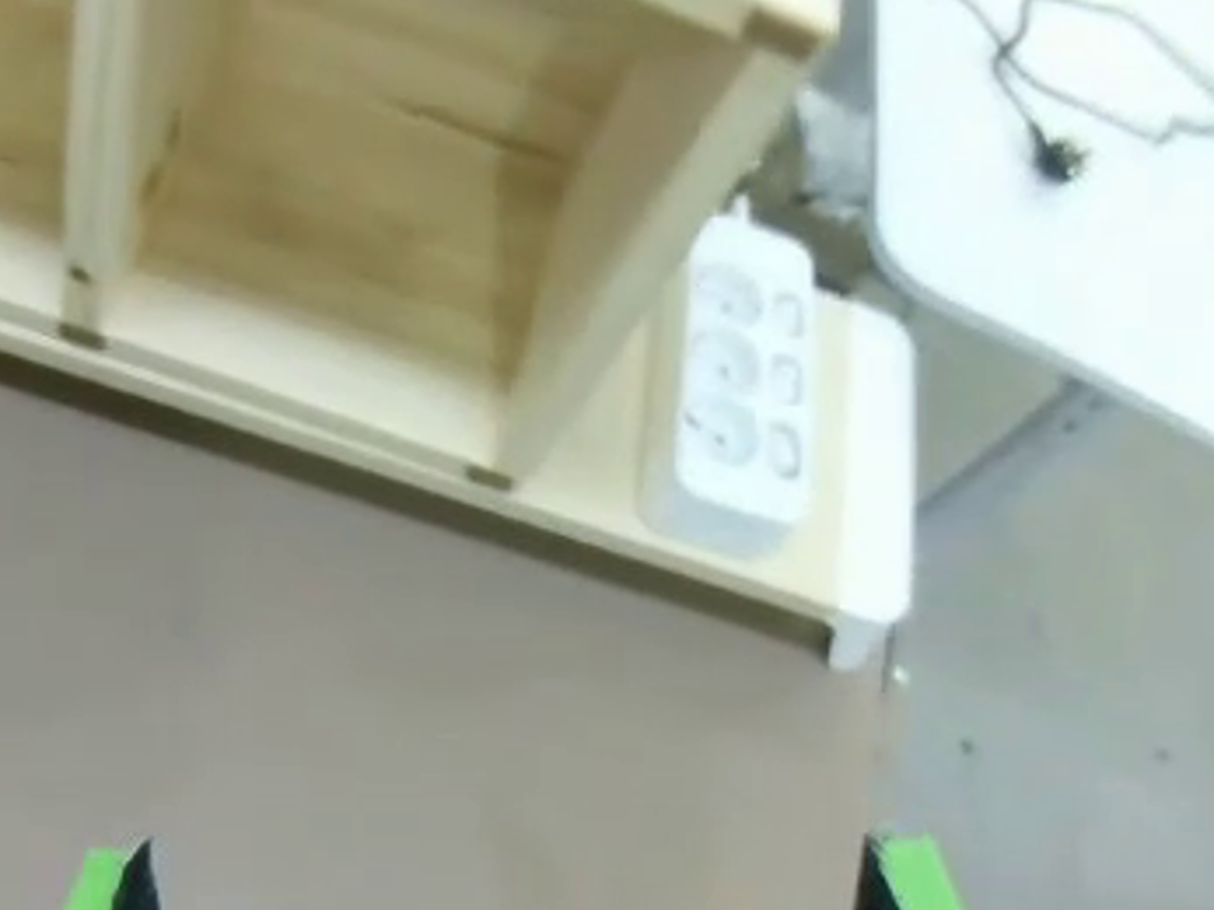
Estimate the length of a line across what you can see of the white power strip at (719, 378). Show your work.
Physical span ≈ 7.9 cm
Endpoints: (651, 374), (811, 384)
Span in the image = √((811 − 651)² + (384 − 374)²) = 160 px
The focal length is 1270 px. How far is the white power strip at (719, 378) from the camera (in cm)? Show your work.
Depth = focal length × physical span ÷ span in the image = 1270 × 7.9 ÷ 160 = 62.7 cm
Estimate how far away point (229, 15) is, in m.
0.545
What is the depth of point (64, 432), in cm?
57.3
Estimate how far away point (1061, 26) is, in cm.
106.8
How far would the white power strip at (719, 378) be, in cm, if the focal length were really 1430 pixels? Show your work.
Depth = focal length × physical span ÷ span in the image = 1430 × 7.9 ÷ 160 = 70.6 cm
